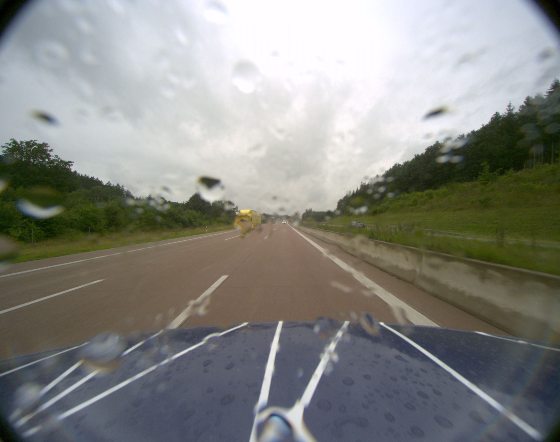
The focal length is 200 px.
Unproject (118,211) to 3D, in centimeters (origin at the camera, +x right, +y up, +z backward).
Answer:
(-2650, 184, -3198)

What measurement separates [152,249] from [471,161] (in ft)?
241

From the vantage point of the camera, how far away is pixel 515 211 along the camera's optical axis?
26.3 metres

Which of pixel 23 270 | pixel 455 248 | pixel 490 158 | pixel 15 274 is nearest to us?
pixel 455 248

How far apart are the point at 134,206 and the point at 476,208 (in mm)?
64398

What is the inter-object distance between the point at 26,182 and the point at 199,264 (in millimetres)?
62728

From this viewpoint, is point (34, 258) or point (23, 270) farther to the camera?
point (34, 258)

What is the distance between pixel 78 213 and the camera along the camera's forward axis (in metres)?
28.9

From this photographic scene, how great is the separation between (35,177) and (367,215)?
93301 millimetres

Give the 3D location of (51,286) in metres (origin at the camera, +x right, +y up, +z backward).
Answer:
(-6.58, -1.81, -5.63)

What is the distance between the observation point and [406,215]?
50368 millimetres

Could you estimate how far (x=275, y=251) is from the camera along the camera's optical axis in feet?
35.8

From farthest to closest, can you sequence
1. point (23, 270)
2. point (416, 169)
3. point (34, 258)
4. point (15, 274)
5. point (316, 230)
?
point (416, 169)
point (316, 230)
point (34, 258)
point (23, 270)
point (15, 274)

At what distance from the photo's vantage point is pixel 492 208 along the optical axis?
30218 millimetres

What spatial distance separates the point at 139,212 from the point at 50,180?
26.6 meters

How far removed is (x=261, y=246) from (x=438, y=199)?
53117 millimetres

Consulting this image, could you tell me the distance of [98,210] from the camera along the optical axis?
29175mm

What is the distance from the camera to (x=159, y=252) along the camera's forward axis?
467 inches

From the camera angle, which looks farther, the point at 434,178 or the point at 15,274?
the point at 434,178

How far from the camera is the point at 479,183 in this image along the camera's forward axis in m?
45.6

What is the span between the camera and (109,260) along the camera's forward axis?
9.42 m

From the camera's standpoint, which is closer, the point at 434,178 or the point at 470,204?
the point at 470,204

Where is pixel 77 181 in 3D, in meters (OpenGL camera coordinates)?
(-52.53, 10.78, -50.64)
